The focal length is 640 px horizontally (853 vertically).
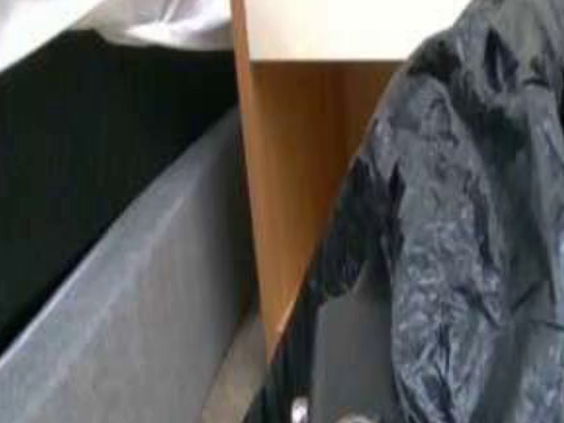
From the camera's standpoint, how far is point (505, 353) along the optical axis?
0.094m

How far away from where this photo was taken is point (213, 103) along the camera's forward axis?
74.0 cm

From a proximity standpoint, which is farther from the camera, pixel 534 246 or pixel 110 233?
pixel 110 233

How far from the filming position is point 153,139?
24.34 inches

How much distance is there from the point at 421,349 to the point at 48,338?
1.342 ft

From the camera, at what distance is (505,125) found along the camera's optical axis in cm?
11.5

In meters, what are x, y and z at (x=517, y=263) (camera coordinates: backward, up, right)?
(-0.101, -0.006, 0.039)

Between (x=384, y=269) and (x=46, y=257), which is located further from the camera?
(x=46, y=257)

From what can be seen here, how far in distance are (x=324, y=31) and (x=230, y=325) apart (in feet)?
0.970

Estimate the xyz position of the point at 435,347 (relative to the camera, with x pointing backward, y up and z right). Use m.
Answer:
(-0.099, -0.016, 0.025)

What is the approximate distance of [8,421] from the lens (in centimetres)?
40.7

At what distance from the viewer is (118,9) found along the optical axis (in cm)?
50.0

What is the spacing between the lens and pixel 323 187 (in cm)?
76.6

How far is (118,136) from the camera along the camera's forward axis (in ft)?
1.844

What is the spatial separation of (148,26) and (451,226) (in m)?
0.479

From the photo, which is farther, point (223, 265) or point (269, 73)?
point (223, 265)

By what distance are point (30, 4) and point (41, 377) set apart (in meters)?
0.181

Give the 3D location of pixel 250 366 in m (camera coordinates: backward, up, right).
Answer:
(-0.716, -0.131, -0.034)

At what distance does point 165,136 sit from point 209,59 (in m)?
0.113

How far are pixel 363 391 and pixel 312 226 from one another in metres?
0.623

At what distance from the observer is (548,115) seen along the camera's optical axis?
0.113m

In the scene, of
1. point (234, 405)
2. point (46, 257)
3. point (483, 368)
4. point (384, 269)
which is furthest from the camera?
point (234, 405)

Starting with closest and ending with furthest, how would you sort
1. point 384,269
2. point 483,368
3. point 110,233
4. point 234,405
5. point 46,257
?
point 483,368 < point 384,269 < point 46,257 < point 110,233 < point 234,405
